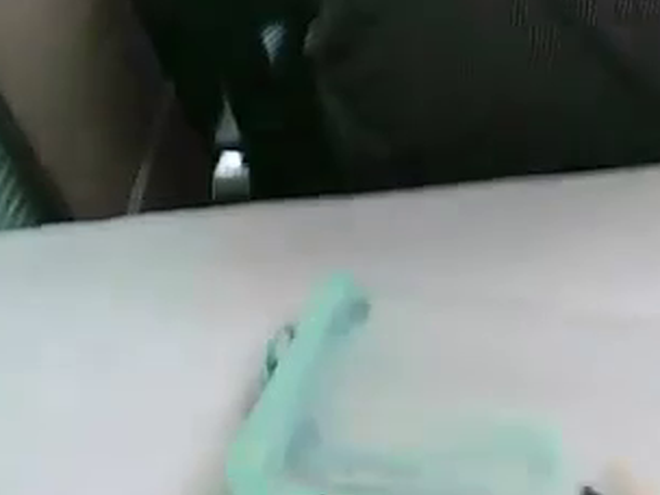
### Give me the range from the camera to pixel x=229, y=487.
I'd estimate 33.6 cm.

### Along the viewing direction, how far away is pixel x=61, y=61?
That's 120.0 cm.

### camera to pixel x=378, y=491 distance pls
That's 32.3 cm.

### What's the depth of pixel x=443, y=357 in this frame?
About 36.2 cm.

